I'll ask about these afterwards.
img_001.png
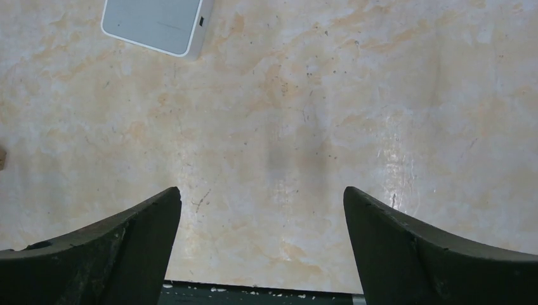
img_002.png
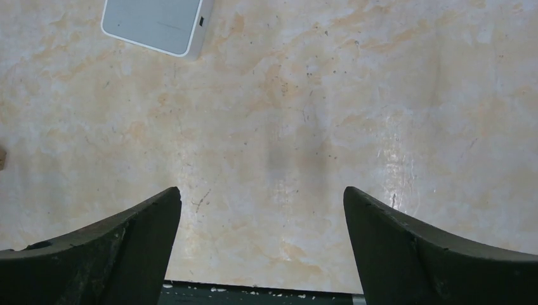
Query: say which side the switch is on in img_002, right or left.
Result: left
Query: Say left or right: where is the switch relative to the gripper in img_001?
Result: left
